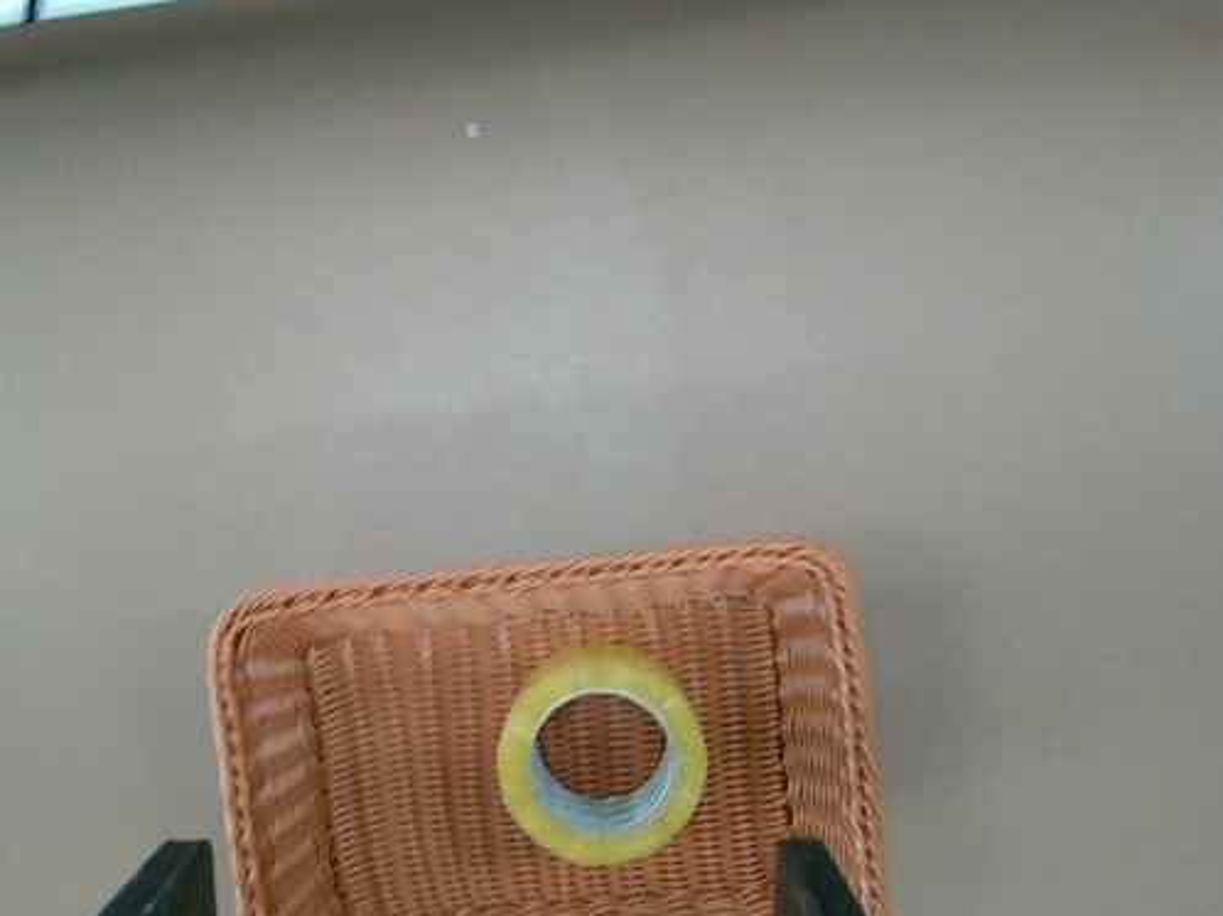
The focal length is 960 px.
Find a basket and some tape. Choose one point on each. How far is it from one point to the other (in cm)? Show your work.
Basket: pixel (268, 764), depth ≈ 52.6 cm
Tape: pixel (602, 755), depth ≈ 56.0 cm
Offset across the image ≈ 18.7 cm
Depth offset = 56.0 − 52.6 = 3.4 cm
Distance = √(offset across the image² + depth offset²) = √(18.7² + 3.4²) = 19.0 cm
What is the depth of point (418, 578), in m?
0.502
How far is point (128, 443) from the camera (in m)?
0.561
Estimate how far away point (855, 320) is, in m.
0.553
